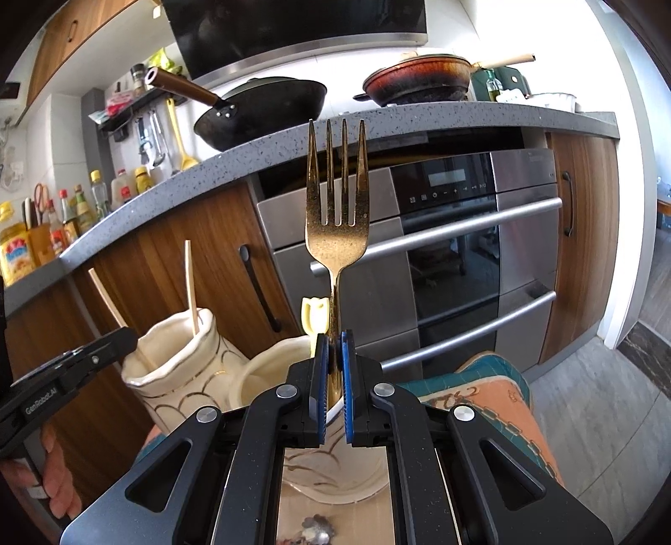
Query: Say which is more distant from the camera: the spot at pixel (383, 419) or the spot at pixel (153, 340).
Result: Of the spot at pixel (383, 419) and the spot at pixel (153, 340), the one with the larger depth is the spot at pixel (153, 340).
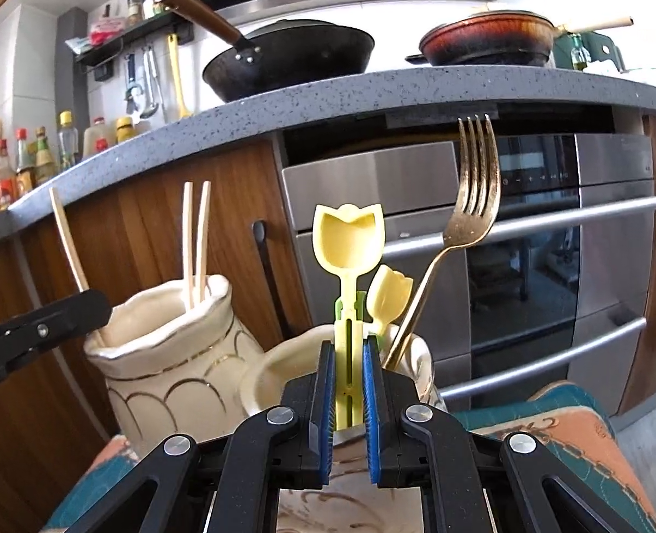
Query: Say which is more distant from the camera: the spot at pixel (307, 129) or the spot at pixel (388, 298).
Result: Of the spot at pixel (307, 129) and the spot at pixel (388, 298), the one with the larger depth is the spot at pixel (307, 129).
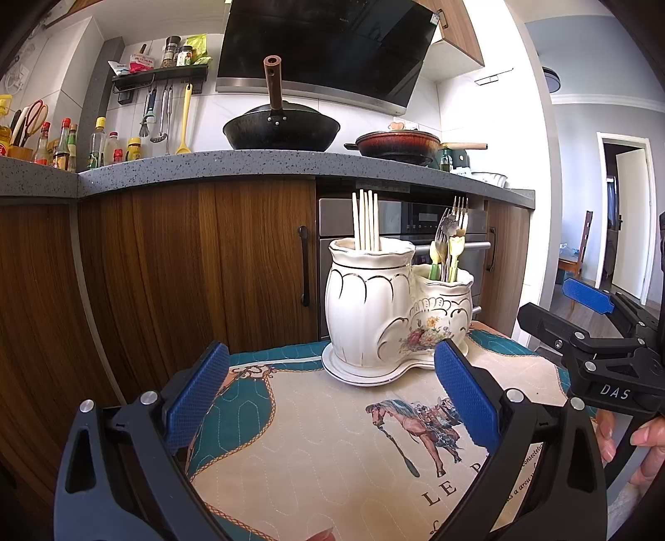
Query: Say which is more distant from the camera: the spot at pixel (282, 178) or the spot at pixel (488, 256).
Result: Of the spot at pixel (282, 178) and the spot at pixel (488, 256), the one with the larger depth is the spot at pixel (488, 256).
